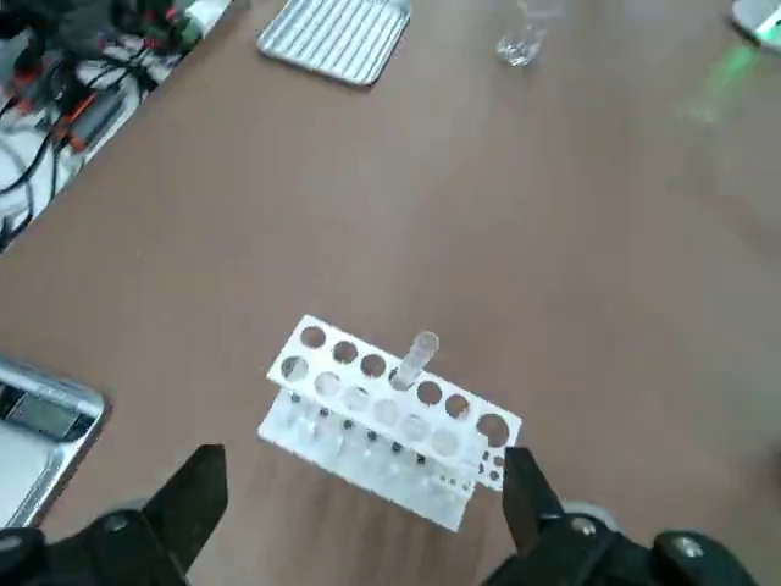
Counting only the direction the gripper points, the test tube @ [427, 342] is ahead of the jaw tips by 20.5 cm.
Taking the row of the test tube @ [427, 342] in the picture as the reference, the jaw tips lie below it.
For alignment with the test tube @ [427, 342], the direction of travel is right.
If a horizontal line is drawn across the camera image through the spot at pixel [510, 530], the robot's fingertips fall above it.
